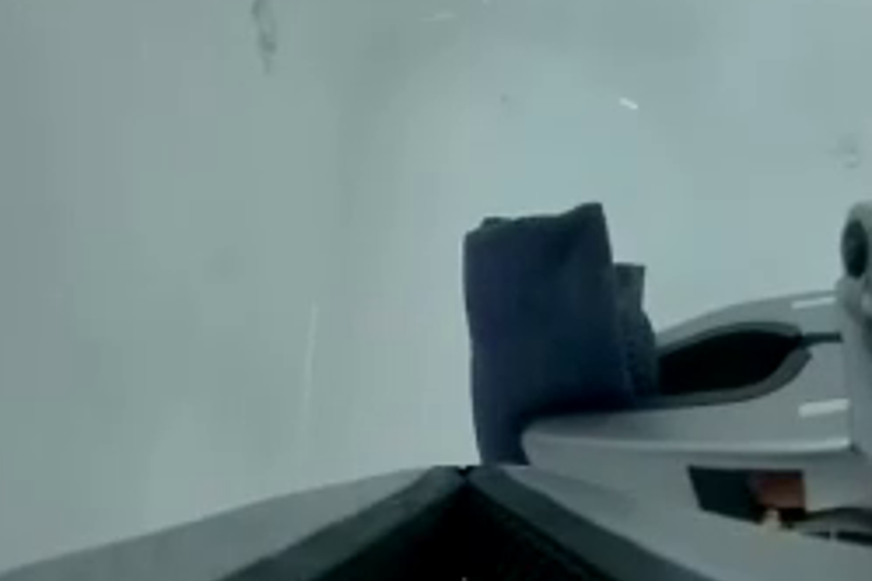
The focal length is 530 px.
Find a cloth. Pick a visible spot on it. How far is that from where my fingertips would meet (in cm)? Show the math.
Where the fingertips would meet: pixel (507, 465), depth ≈ 11.0 cm
Cloth: pixel (555, 327), depth ≈ 16.6 cm
Forward = object depth - fingertip depth = 16.6 - 11.0 = 5.6 cm
Right of the fingertips ≈ 1.9 cm
Down from the fingertips ≈ -2.0 cm
Straight-line distance = sqrt(forward^2 + right^2 + down^2) = sqrt(5.6^2 + 1.9^2 + (-2.0)^2) = 6.2 cm
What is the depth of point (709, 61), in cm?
60.2
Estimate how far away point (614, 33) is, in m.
0.709
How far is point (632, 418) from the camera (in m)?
0.146
